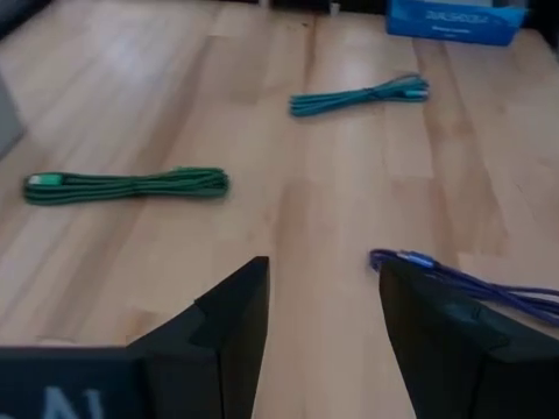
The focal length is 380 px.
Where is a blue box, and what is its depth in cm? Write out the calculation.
Position in the image: (418, 19)
Edges: (386, 17), (520, 26)
Apparent size = √((520 - 386)² + (26 - 17)²) = 134 px
Physical size ≈ 18.3 cm
Depth = focal length · physical size / apparent size = 380 · 18.3 / 134 = 51.9 cm
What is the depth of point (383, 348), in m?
0.244
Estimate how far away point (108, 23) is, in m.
0.527
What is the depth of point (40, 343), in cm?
23.5
